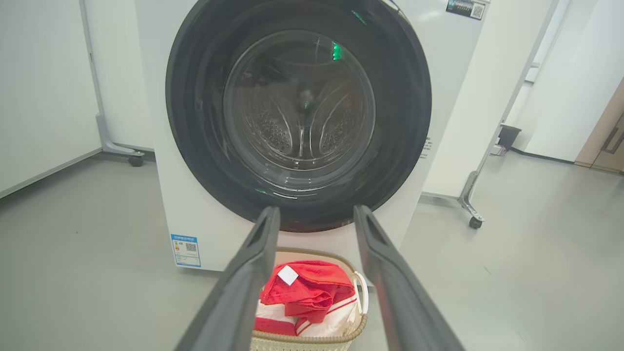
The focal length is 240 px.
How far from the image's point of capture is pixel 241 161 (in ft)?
1.722

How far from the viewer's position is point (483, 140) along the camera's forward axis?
3.588 ft

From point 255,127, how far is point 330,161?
0.188 metres

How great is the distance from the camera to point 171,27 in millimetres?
411

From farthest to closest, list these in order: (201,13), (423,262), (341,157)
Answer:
(423,262), (341,157), (201,13)

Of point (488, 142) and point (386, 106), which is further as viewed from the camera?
point (488, 142)

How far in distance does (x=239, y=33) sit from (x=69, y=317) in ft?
2.100

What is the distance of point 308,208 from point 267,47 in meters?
0.333

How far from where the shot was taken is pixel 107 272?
21.81 inches

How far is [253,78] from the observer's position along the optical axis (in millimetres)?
483

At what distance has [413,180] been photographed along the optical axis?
536 millimetres

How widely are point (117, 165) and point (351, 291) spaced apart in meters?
1.124

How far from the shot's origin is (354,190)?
0.514 m

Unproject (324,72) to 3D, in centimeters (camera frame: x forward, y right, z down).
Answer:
(45.7, 1.9, -22.1)

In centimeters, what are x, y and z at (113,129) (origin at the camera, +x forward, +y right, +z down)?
(104.4, -91.7, -26.4)

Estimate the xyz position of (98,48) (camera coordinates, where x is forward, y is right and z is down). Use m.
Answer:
(0.892, -0.868, -0.559)

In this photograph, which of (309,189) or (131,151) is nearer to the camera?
(309,189)

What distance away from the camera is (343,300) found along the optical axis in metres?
0.493

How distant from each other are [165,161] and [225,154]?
0.149m

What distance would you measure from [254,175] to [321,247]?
250mm

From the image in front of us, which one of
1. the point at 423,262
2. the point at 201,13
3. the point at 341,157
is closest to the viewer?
the point at 201,13

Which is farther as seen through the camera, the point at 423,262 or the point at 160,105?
the point at 423,262

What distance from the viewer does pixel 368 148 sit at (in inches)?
19.58
